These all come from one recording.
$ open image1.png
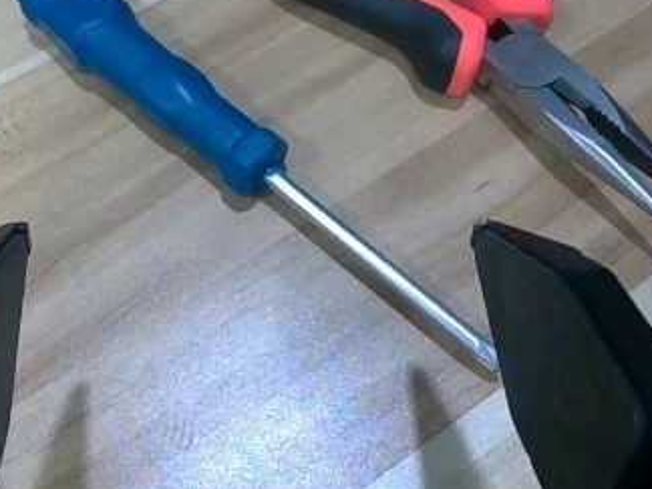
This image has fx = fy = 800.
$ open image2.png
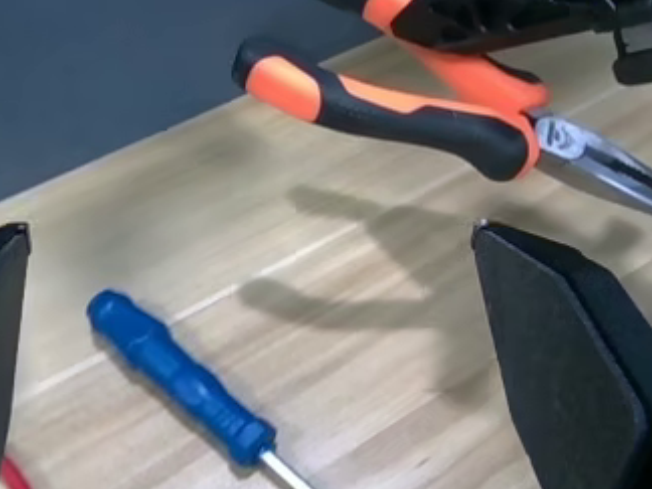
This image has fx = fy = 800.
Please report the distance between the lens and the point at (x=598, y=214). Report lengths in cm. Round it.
37

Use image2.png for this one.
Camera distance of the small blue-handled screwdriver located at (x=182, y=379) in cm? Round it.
28

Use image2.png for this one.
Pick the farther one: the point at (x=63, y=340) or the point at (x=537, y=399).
point at (x=63, y=340)

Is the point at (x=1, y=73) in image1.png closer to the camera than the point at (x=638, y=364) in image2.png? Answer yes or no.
No.

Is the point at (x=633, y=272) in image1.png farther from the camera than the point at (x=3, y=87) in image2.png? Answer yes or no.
No.

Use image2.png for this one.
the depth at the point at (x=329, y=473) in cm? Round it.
28

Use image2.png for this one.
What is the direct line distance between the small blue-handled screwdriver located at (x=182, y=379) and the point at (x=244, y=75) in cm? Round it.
11

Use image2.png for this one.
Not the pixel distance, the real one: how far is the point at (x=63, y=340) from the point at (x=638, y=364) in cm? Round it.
25

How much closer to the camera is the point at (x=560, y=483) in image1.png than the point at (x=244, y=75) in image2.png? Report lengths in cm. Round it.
12

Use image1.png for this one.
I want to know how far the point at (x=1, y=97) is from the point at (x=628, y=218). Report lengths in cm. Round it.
17

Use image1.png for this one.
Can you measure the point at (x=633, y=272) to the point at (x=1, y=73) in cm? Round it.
17

